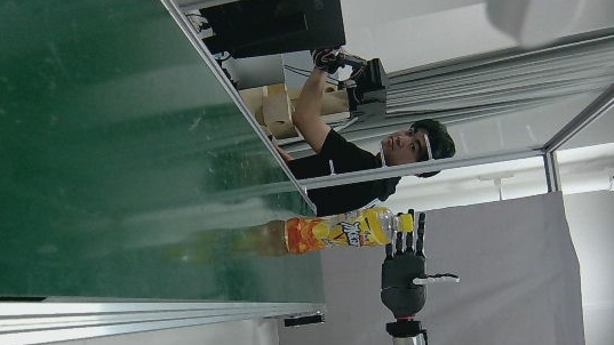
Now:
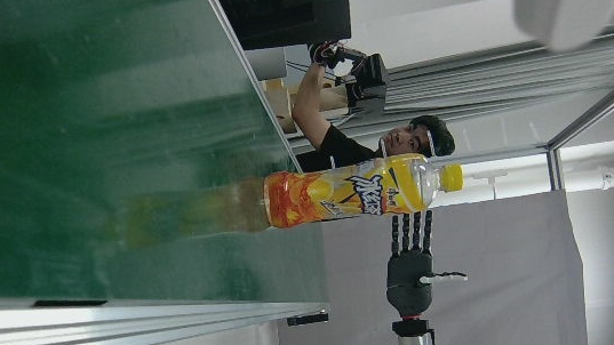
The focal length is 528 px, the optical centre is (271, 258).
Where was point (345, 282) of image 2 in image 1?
[344, 284]
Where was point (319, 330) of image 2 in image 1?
[319, 331]
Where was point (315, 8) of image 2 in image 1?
[307, 17]
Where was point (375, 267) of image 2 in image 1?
[373, 269]
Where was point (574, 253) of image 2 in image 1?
[571, 254]
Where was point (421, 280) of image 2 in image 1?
[414, 281]
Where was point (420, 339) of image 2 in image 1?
[413, 340]
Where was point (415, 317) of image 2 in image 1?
[409, 318]
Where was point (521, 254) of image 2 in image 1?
[518, 255]
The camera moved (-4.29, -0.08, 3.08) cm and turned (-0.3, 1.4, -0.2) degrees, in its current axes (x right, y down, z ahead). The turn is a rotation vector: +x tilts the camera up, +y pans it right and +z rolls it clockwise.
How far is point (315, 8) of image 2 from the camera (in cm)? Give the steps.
In image 1: (307, 17)
Lens distortion: small
Corrected for the turn = (307, 17) rotated by (0.3, -1.4, 0.2) degrees = (295, 14)
Parallax in x = 295 − 315 = -20 px
Pixels from centre = 295 − 271 = 24 px
Depth = (focal length × move right − pixels from centre × move ahead) ÷ parallax = (528 × (-4.29) − 24 × 3.08) ÷ (-20) = (-2265.12 − 73.92) ÷ (-20) = -2339.04 ÷ (-20) = 117.0 cm
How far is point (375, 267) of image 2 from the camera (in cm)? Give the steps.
In image 1: (373, 269)
Lens distortion: small
Corrected for the turn = (373, 269) rotated by (0.3, -1.4, 0.2) degrees = (360, 267)
Parallax in x = 360 − 375 = -15 px
Pixels from centre = 360 − 271 = 89 px
Depth = (focal length × move right − pixels from centre × move ahead) ÷ parallax = (528 × (-4.29) − 89 × 3.08) ÷ (-15) = (-2265.12 − 274.12) ÷ (-15) = -2539.24 ÷ (-15) = 169.3 cm
